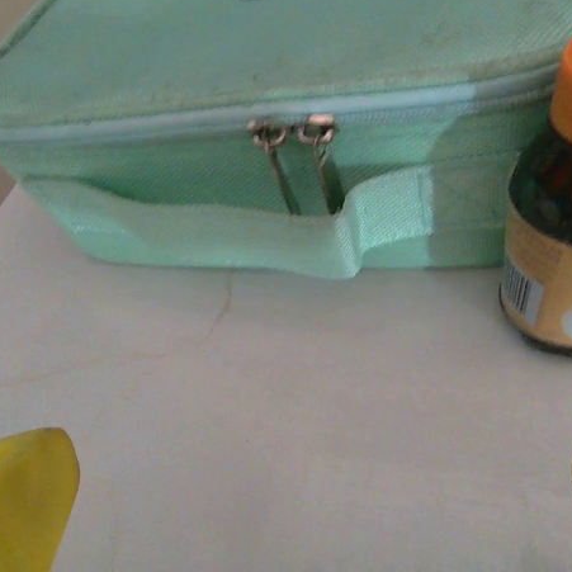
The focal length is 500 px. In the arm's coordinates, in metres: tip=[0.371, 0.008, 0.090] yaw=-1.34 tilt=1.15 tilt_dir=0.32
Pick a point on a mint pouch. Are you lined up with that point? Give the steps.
Mint pouch: pixel (289, 78)
Where the gripper would land if it went straight down: (377, 536)
Error right in the picture ≈ -0.005 m
Error up in the picture ≈ 0.109 m
Picture right, in the arm's axes = (cos(yaw), sin(yaw)) = (cos(-1.34), sin(-1.34)) = (0.229, -0.973)
Picture up, in the arm's axes = (-sin(yaw), cos(yaw)) = (0.973, 0.229)
Move = error right * picture right + error up * picture up = -0.005 * (0.229, -0.973) + 0.109 * (0.973, 0.229) = (0.105, 0.030) m
Goal = tip + move = (0.371, 0.008) + (0.105, 0.030) = (0.476, 0.038) m
Distance to move = sqrt(0.105^2 + 0.030^2) = 0.109 m
Lined up (within 0.02 m)? 0.109 >= 0.02, so no
